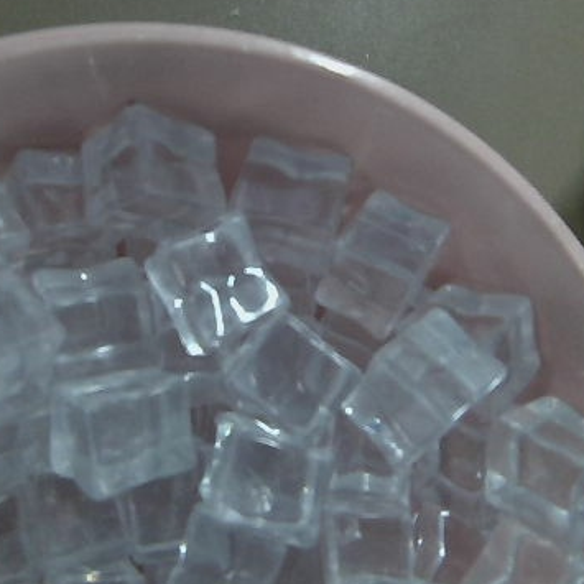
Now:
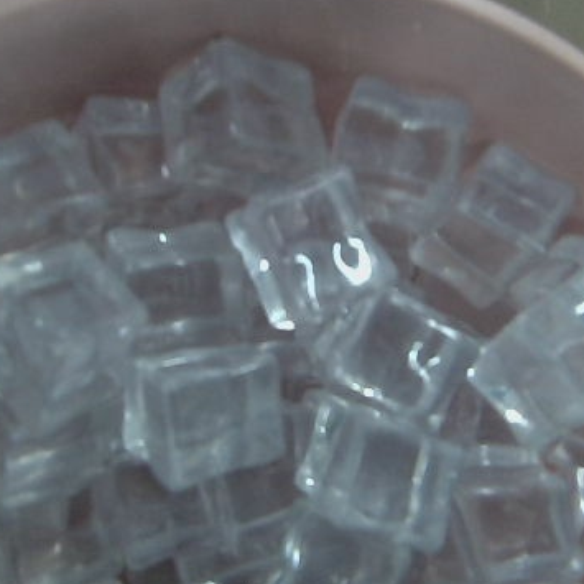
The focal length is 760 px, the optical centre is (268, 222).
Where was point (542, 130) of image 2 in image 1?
[408, 170]
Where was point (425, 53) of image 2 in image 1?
[297, 106]
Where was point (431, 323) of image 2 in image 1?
[320, 342]
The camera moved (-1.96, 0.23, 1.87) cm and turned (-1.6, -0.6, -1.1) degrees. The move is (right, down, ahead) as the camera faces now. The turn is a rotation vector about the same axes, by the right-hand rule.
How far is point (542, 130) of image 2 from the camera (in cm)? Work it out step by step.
Same point in image 1: (408, 170)
Lens distortion: small
Without the rotation = (408, 170) rotated by (1.6, 0.6, 1.1) degrees = (418, 151)
Disparity in x = 418 - 542 = -124 px
Pixels from centre = 418 - 268 = 150 px
Depth = (focal length × move right - pixels from centre × move ahead) / disparity = (760 × (-1.96) - 150 × 1.87) / (-124) = (-1489.6 - 280.5) / (-124) = -1770.1 / (-124) = 14.3 cm
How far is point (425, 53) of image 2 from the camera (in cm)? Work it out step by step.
Same point in image 1: (297, 106)
Lens distortion: small
Without the rotation = (297, 106) rotated by (1.6, 0.6, 1.1) degrees = (308, 85)
Disparity in x = 308 - 425 = -117 px
Pixels from centre = 308 - 268 = 40 px
Depth = (focal length × move right - pixels from centre × move ahead) / disparity = (760 × (-1.96) - 40 × 1.87) / (-117) = (-1489.6 - 74.8) / (-117) = -1564.4 / (-117) = 13.4 cm
